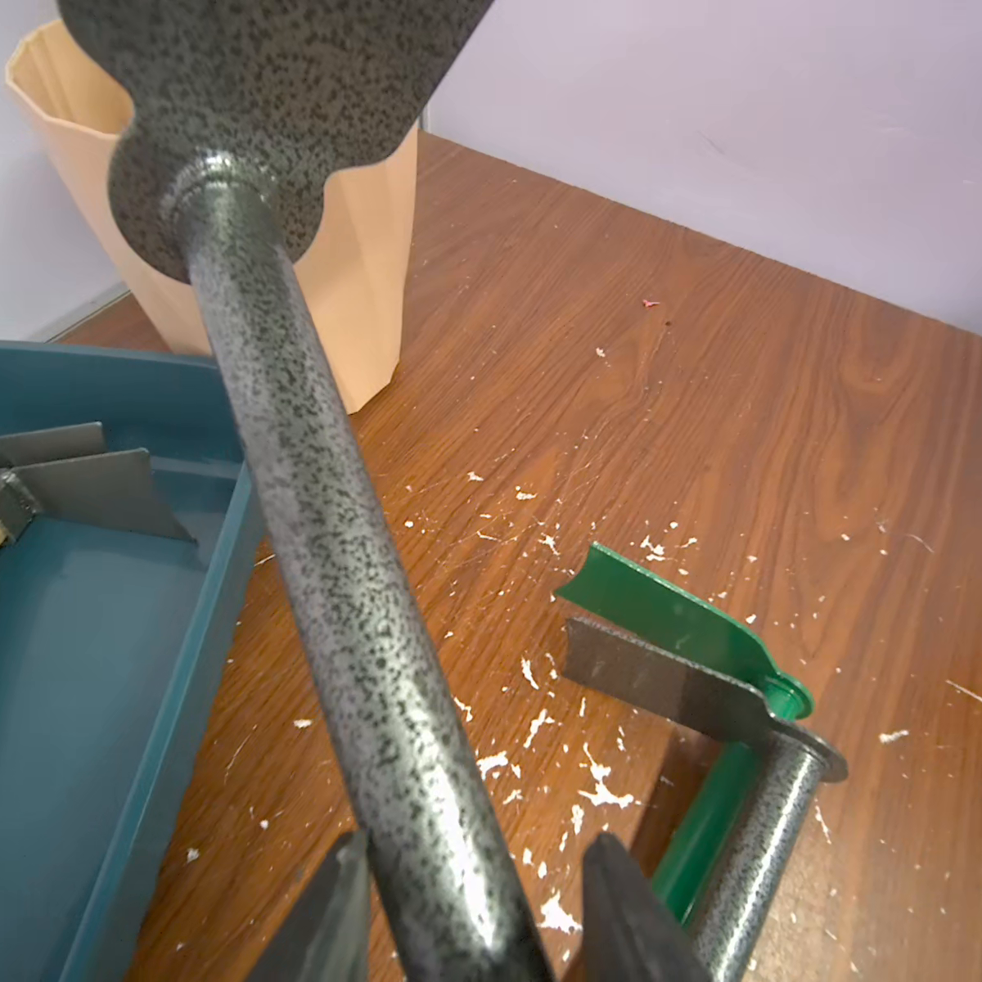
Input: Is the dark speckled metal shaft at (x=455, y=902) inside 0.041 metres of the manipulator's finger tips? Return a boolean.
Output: true
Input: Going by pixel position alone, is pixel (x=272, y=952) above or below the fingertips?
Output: below
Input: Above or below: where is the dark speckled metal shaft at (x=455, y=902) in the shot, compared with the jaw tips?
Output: below
